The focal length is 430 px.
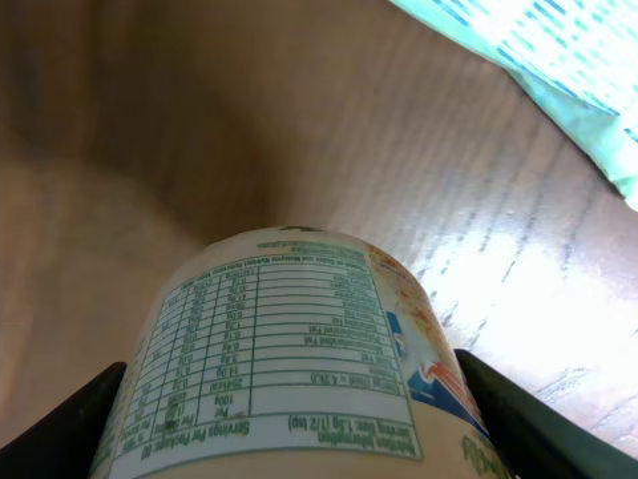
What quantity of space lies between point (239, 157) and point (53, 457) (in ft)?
0.336

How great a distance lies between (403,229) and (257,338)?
100mm

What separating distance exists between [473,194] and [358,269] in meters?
0.088

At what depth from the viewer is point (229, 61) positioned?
13.2cm

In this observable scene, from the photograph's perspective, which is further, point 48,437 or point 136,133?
point 136,133

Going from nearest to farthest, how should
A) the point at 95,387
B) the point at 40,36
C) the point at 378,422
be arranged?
the point at 378,422 < the point at 95,387 < the point at 40,36

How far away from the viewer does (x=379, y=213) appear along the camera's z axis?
154mm

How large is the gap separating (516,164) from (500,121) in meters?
0.016

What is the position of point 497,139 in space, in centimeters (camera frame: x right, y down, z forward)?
(5.9, -3.3, 14.8)

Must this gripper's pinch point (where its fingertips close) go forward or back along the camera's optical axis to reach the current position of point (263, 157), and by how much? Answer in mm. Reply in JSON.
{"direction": "forward", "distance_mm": 49}

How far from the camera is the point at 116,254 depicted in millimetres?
151

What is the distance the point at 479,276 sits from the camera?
16.5 centimetres

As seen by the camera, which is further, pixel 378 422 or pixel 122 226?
pixel 122 226

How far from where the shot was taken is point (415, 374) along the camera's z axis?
0.224ft

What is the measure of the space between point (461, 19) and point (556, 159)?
0.215 ft

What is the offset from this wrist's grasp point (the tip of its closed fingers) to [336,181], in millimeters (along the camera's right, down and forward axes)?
(14, -54, 54)

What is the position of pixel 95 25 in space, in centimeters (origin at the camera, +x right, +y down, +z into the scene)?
(-6.8, -6.5, 12.5)

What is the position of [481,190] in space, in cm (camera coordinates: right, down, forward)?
(5.6, -1.7, 15.4)

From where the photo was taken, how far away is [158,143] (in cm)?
13.9

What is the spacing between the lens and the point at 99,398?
7.6cm

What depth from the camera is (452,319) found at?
17.1 cm

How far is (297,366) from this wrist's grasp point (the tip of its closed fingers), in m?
0.036

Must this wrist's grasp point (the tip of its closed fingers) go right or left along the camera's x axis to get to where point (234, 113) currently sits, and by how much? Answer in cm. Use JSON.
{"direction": "left", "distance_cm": 2.0}

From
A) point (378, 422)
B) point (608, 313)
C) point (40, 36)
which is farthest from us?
point (608, 313)

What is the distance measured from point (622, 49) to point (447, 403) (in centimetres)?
10.7

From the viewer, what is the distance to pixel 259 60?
133mm

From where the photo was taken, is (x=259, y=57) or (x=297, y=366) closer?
(x=297, y=366)
